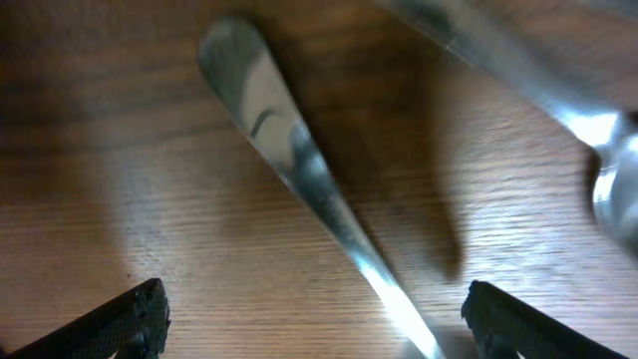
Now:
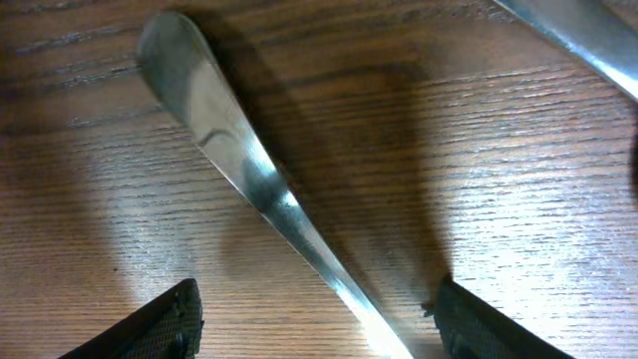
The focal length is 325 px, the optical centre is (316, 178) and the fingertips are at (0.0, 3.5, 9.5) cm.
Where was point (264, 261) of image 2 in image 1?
[266, 268]
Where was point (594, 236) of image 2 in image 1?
[554, 246]
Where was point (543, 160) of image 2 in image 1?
[508, 180]
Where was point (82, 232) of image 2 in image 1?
[99, 242]
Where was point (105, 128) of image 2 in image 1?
[126, 149]
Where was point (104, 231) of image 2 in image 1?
[119, 241]
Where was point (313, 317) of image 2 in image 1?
[310, 318]
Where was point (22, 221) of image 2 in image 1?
[43, 231]
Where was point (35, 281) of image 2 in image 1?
[53, 286]
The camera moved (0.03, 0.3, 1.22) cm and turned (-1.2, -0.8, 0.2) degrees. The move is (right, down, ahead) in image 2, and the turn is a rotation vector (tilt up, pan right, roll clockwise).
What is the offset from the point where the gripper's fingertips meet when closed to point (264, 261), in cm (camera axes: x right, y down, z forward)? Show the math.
Same point in image 1: (266, 268)
Lens distortion: small
Corrected for the turn = (266, 268) rotated by (1.2, 0.8, -0.2) degrees = (271, 261)
Parallax in x = 271 − 264 = 7 px, too small to triangulate
Depth by eye ≈ 10.0 cm
Right of the camera = (x − centre x) × depth ÷ focal length = (264 − 316) × 10.0 ÷ 325 = -1.6 cm
Down from the camera = (y − centre y) × depth ÷ focal length = (261 − 178) × 10.0 ÷ 325 = 2.6 cm
From the fingertips = (right, down, depth) − fingertips = (-1.6, 2.6, 10.0) − (0.0, 3.5, 9.5) = (-1.6, -0.9, 0.5) cm
Would the fingertips close on that exact spot? maybe
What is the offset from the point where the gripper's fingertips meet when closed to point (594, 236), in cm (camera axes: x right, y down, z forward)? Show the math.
Same point in image 1: (554, 246)
Lens distortion: small
Corrected for the turn = (554, 246) rotated by (1.2, 0.8, -0.2) degrees = (560, 239)
Parallax in x = 560 − 594 = -34 px
Pixels from centre = 560 − 316 = 244 px
Depth = (focal length × move right − pixels from centre × move ahead) ÷ parallax = (325 × 0.03 − 244 × 1.22) ÷ (-34) = (9.75 − 297.68) ÷ (-34) = -287.93 ÷ (-34) = 8.5 cm
Right of the camera ≈ 7.4 cm
Down from the camera ≈ 1.5 cm
From the fingertips = (right, down, depth) − fingertips = (7.4, 1.5, 8.5) − (0.0, 3.5, 9.5) = (7.4, -2.0, -1.0) cm
Would the fingertips close on that exact spot? no
